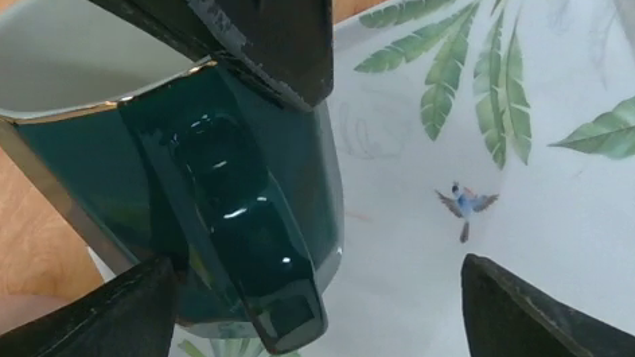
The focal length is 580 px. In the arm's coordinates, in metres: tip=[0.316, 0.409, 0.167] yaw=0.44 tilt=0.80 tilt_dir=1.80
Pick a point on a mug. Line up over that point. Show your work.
Mug: at (184, 171)
Where the gripper would land: (296, 275)
Error right in the picture ≈ -0.027 m
Error up in the picture ≈ 0.028 m
Picture right, in the arm's axes = (cos(yaw), sin(yaw)) = (cos(0.44), sin(0.44)) = (0.905, 0.426)
Picture up, in the arm's axes = (-sin(yaw), cos(yaw)) = (-0.426, 0.905)
Move = error right × picture right + error up × picture up = -0.027 × (0.905, 0.426) + 0.028 × (-0.426, 0.905) = (-0.036, 0.014) m
Target = tip + move = (0.316, 0.409) + (-0.036, 0.014) = (0.280, 0.423) m
Length of the move = √((-0.036)² + 0.014²) = 0.039 m
Lined up before the move (within 0.02 m)? 0.039 ≥ 0.02, so no
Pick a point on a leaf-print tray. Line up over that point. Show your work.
Leaf-print tray: at (525, 158)
Where the gripper would land: (296, 275)
Error right in the picture ≈ 0.144 m
Error up in the picture ≈ 0.026 m
Picture right, in the arm's axes = (cos(yaw), sin(yaw)) = (cos(0.44), sin(0.44)) = (0.905, 0.426)
Picture up, in the arm's axes = (-sin(yaw), cos(yaw)) = (-0.426, 0.905)
Move = error right × picture right + error up × picture up = 0.144 × (0.905, 0.426) + 0.026 × (-0.426, 0.905) = (0.119, 0.085) m
Target = tip + move = (0.316, 0.409) + (0.119, 0.085) = (0.435, 0.494) m
Length of the move = √(0.119² + 0.085²) = 0.146 m
Lined up before the move (within 0.02 m)? 0.146 ≥ 0.02, so no
